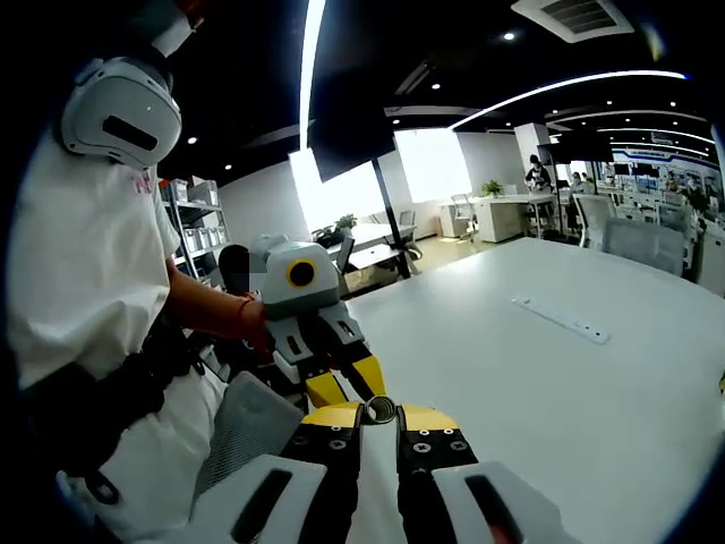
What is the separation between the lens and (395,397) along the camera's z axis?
15.95 inches

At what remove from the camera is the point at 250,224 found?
153.96 inches

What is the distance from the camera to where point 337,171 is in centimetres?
108.7

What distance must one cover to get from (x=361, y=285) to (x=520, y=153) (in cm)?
549.1

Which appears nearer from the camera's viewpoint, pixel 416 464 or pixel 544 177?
pixel 416 464

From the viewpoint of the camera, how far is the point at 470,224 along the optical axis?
427.1cm

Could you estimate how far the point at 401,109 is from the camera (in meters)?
3.447

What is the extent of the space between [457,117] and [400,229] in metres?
3.938

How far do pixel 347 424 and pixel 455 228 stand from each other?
15.728 feet

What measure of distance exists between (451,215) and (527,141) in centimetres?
310.0

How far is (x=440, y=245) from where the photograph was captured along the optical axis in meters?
4.350

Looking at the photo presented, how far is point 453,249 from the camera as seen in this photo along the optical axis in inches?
152.22

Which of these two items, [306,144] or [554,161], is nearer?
[554,161]

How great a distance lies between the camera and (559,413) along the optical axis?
9.74 inches

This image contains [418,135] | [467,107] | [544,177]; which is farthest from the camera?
[418,135]

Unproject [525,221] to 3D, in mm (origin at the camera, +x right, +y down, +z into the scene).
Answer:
(2795, -1260, 3644)

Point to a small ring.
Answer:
(380, 407)

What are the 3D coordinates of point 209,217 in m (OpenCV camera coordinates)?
(-2.298, -1.031, 2.703)
